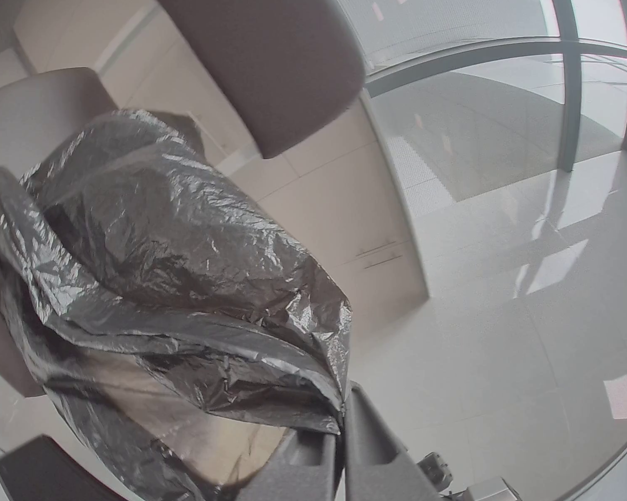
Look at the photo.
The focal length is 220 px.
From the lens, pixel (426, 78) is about 70.1 centimetres away.
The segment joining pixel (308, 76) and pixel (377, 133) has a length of 26.4 centimetres.
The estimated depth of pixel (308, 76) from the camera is 25.0 centimetres.
